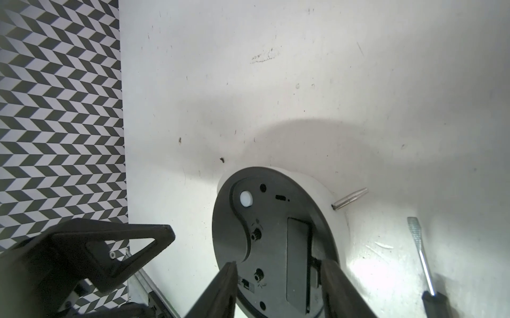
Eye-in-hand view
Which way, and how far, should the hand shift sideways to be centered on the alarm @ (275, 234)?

0.9 centimeters right

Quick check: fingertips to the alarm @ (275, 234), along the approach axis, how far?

~2.4 centimeters

